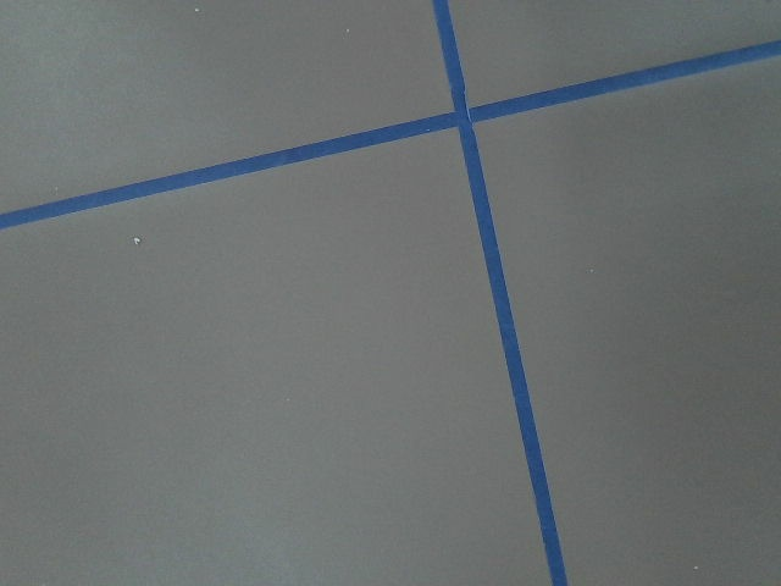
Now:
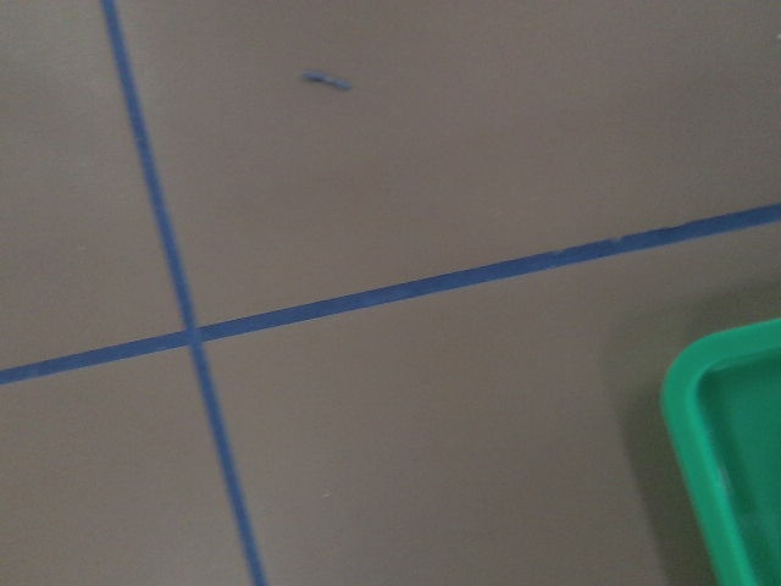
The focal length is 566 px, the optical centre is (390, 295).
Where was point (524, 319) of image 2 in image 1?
out of view
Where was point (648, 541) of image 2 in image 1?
out of view
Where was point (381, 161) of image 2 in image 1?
out of view
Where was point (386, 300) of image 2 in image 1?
[663, 78]
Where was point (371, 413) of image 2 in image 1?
[646, 186]
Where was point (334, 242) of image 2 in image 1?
[613, 23]
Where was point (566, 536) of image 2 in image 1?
out of view
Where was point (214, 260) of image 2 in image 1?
[488, 42]
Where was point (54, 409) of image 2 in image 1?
[306, 196]
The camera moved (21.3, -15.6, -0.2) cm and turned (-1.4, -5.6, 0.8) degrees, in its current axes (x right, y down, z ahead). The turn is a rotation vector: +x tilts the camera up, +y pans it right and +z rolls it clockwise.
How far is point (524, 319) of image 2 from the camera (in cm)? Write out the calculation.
Same point in image 1: out of view, so can't triangulate
Estimated depth ≈ 33.3 cm
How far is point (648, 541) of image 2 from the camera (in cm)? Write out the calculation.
Same point in image 1: out of view, so can't triangulate
Estimated depth ≈ 32.6 cm
